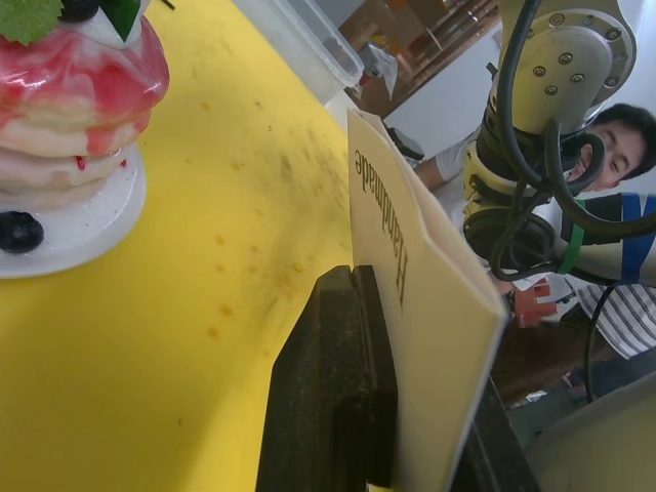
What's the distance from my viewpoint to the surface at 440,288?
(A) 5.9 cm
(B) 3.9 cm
A
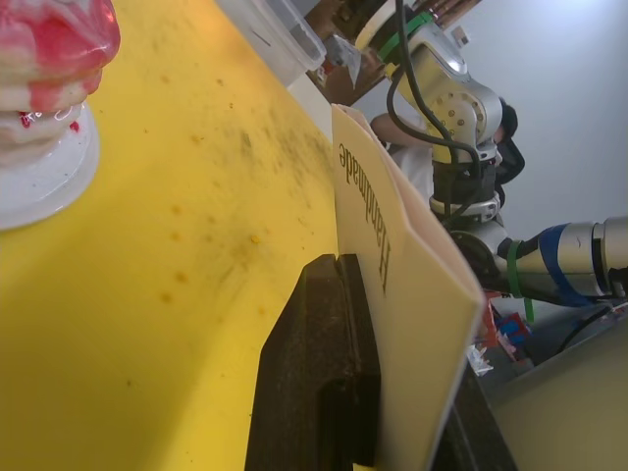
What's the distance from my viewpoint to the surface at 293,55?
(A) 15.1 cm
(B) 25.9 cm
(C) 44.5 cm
C
